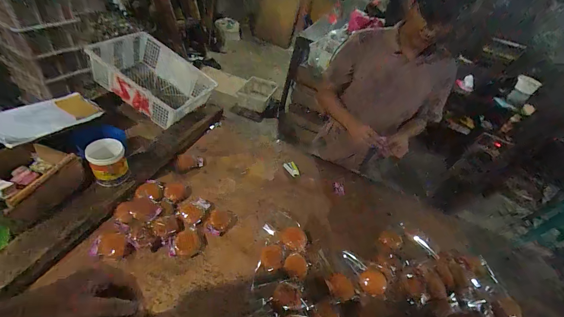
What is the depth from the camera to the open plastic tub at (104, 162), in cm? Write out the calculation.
Edges: (106, 138), (106, 186)
Physical size across the line of sight: about 17.3 cm
Size in the image = 186 - 138 = 48 px
Focal length: about 270 px
Depth = focal length * physical size / size in the image = 270 * 17.3 / 48 = 97.3 cm
